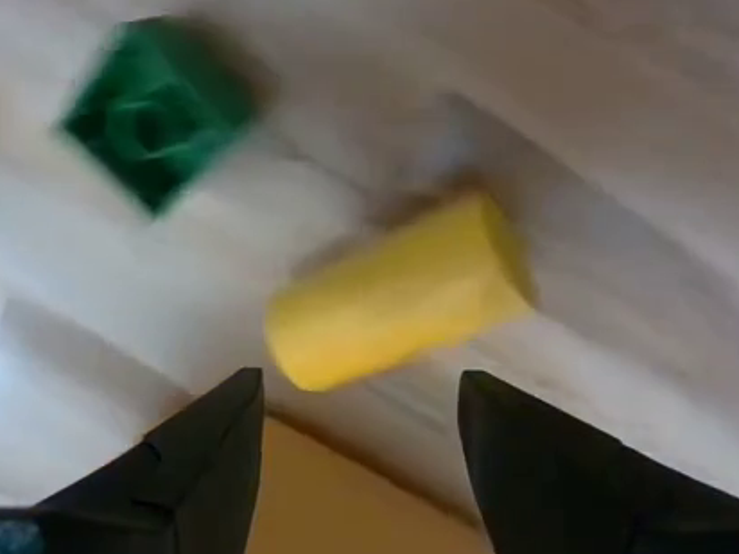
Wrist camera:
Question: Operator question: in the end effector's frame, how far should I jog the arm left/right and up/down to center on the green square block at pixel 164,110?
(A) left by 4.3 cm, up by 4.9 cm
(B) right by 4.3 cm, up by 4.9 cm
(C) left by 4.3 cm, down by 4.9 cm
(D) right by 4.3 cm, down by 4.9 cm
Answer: A

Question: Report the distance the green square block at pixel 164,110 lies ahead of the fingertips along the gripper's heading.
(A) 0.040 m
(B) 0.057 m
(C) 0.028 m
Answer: A

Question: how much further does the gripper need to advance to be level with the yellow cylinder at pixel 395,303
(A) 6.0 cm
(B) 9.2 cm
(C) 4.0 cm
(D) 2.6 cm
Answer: D

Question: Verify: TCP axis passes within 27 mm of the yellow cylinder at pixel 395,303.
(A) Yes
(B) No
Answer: A

